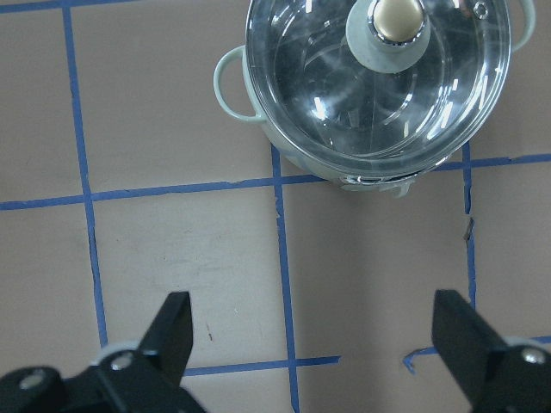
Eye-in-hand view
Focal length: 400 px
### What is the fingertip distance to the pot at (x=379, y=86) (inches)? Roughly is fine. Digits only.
14

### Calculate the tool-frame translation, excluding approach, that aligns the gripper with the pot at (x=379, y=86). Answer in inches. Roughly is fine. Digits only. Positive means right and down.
4, -4

